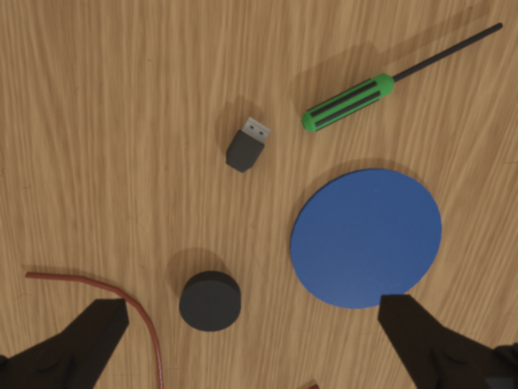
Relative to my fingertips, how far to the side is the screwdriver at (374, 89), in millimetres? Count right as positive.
65
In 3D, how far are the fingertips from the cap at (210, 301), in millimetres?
114
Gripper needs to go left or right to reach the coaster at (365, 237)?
right
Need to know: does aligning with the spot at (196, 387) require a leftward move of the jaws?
yes
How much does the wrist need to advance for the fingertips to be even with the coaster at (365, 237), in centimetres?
9.9
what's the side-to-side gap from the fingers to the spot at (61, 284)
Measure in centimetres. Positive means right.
-12.8
